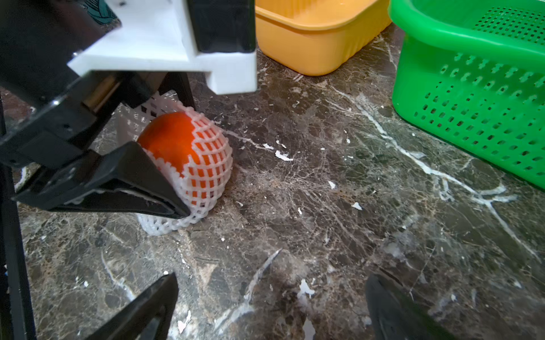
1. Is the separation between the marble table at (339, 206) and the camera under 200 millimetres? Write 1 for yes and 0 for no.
1
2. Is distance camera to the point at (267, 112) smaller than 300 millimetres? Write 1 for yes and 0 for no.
1
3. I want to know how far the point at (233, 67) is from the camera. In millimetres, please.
Depth: 97 millimetres.
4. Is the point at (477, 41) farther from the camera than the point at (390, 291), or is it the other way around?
The point at (477, 41), by depth.
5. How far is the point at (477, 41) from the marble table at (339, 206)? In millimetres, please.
The distance is about 130 millimetres.
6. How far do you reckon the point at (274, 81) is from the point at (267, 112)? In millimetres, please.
~56 millimetres
